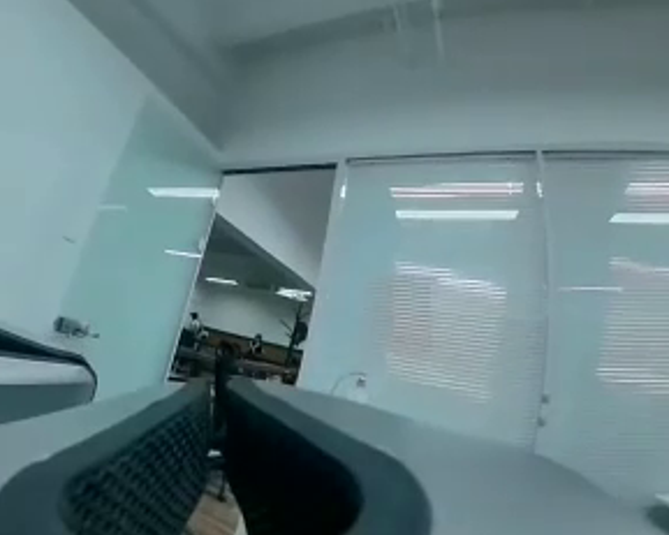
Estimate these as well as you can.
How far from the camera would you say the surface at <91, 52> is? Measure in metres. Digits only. 1.27
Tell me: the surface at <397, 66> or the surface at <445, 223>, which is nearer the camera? surface at <445, 223>
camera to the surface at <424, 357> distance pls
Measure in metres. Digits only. 1.69
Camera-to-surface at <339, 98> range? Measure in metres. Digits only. 2.18
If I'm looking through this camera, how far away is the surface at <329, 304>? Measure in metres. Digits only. 1.92
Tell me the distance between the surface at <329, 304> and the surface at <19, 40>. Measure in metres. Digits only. 2.04
